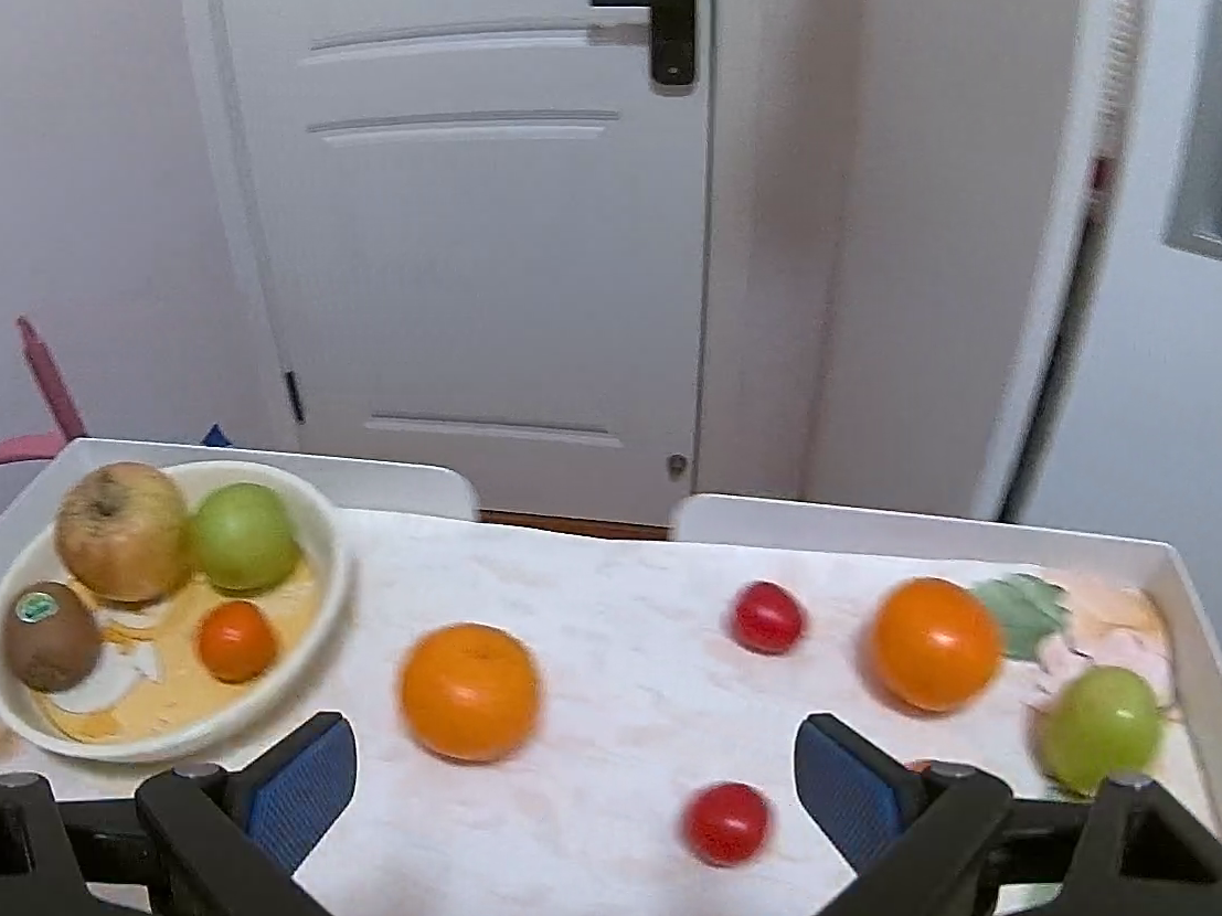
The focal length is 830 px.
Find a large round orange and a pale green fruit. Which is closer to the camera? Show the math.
Large round orange: at (469, 692), depth ~ 30.6 cm
Pale green fruit: at (1102, 731), depth ~ 27.0 cm
Compare the depths: 27.0 < 30.6
Closer: pale green fruit
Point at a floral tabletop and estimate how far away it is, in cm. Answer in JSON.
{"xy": [594, 571], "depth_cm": 40.5}
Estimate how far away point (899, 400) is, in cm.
68.8
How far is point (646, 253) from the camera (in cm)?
119.0
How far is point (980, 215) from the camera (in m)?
0.444
